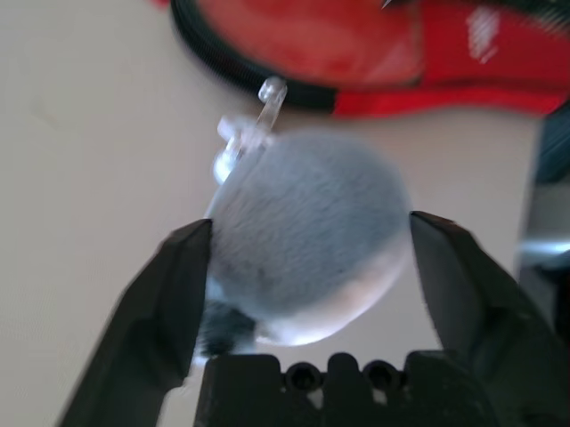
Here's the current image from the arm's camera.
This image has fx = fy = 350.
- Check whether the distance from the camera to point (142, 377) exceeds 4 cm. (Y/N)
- Y.
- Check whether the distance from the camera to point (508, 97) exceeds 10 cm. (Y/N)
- Y.
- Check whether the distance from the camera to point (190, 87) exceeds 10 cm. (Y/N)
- Y.
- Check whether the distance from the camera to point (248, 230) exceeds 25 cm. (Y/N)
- N.
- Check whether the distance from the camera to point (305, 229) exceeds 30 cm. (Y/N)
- N.
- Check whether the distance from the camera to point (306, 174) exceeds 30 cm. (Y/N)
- N.
